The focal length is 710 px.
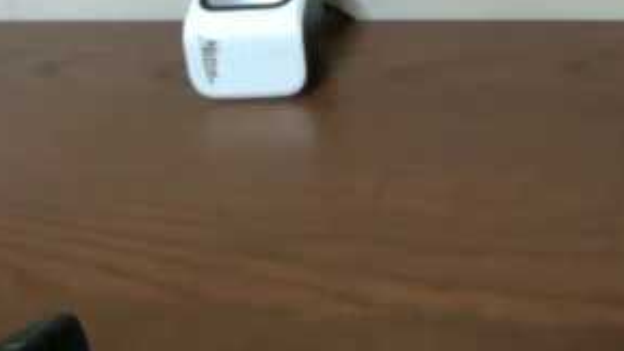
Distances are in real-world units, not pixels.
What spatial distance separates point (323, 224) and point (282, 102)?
5.83 inches

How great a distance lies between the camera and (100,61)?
2.051 ft

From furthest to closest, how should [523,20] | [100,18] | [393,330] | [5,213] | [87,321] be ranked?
[100,18] → [523,20] → [5,213] → [87,321] → [393,330]

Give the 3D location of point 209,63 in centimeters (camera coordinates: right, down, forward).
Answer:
(-7.0, -7.9, 50.6)

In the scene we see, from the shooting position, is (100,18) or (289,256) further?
(100,18)

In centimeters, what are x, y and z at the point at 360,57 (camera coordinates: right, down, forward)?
(4.0, -9.5, 56.4)

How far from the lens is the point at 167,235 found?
0.412 m

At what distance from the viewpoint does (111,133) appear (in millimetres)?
520

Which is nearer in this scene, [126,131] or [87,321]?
[87,321]

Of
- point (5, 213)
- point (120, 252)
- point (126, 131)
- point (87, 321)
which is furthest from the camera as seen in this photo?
point (126, 131)

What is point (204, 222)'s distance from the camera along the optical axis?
16.38 inches

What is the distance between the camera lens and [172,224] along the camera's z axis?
0.419 metres

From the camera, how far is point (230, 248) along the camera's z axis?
1.293ft

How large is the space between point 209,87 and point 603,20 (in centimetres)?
32.4

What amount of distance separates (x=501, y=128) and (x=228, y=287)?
19.9 cm

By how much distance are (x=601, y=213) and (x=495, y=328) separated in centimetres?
10.0

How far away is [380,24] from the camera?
0.612 metres

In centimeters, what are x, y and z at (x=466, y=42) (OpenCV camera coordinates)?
(12.7, -10.9, 55.9)

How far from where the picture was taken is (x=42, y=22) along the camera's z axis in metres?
0.726

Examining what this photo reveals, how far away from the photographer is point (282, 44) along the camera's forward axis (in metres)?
0.483

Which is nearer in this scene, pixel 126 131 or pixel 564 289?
pixel 564 289

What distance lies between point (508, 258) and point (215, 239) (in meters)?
0.159

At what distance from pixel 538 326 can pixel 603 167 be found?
5.14 inches
